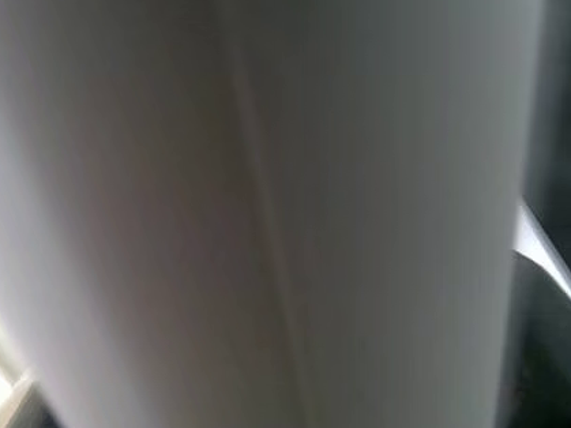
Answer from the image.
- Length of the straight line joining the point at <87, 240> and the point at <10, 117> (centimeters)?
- Going straight from the point at <87, 240> to the point at <10, 117> covers 1.3 centimeters.
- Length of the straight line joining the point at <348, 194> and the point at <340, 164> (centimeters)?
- Going straight from the point at <348, 194> to the point at <340, 164> covers 0.3 centimeters.
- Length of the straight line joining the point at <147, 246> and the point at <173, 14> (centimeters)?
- Going straight from the point at <147, 246> to the point at <173, 14> covers 2.1 centimeters.
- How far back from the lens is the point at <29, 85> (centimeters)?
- From the lens, the point at <29, 85> is about 4.3 centimeters away.
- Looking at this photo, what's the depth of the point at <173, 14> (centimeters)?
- The distance from the camera to the point at <173, 14> is 4.2 centimeters.
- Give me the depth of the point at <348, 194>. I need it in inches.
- The point at <348, 194> is at a depth of 2.0 inches.
